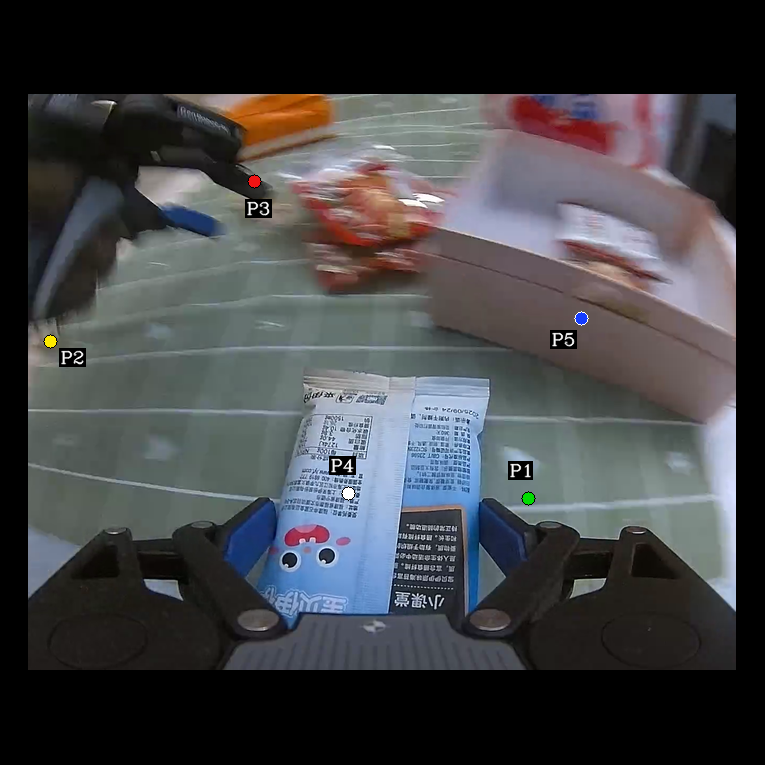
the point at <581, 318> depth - 7.3 inches
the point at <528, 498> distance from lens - 6.9 inches
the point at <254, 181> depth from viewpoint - 9.5 inches
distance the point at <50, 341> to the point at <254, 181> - 10.0 inches
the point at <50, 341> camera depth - 11.0 inches
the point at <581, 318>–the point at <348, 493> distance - 5.7 inches
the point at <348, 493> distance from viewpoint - 5.1 inches
